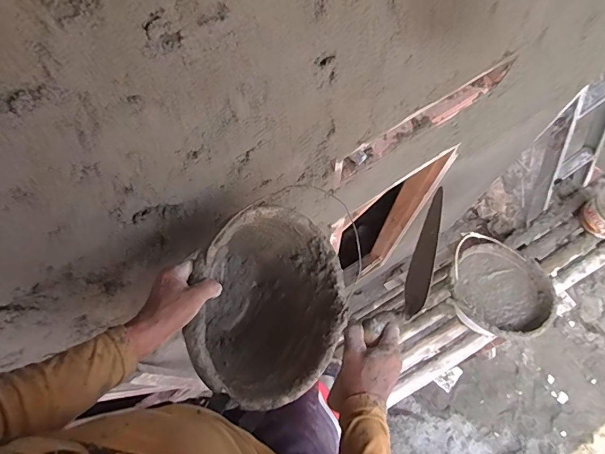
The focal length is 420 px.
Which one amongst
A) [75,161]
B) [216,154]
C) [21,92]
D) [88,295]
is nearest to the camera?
[21,92]

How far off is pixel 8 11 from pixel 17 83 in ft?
0.202

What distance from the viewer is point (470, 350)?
4.177 ft

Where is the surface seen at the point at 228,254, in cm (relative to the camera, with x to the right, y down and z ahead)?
(-13.6, 5.1, 77.6)

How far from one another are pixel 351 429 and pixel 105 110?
16.18 inches

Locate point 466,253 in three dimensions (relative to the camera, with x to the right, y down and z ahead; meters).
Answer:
(0.478, 0.078, 1.226)

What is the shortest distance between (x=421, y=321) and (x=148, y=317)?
1.034 metres

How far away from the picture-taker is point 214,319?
761 millimetres

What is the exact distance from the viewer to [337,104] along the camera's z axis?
62.8 centimetres

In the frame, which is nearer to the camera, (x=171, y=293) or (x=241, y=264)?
(x=171, y=293)

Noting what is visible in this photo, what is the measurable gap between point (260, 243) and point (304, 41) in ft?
1.212

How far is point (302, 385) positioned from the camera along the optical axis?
636 mm

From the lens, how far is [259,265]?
0.803 m

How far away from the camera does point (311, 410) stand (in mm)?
720

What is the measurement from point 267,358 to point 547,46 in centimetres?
89.2

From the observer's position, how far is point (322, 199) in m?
0.941

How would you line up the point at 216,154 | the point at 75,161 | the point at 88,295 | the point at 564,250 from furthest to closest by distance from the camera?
the point at 564,250, the point at 88,295, the point at 216,154, the point at 75,161

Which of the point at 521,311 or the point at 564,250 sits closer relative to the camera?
the point at 521,311

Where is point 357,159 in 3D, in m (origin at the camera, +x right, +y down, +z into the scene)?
(0.119, -0.145, 0.911)

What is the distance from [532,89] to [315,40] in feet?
3.050

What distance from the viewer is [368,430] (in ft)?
1.471

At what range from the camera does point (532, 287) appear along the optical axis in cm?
118.5
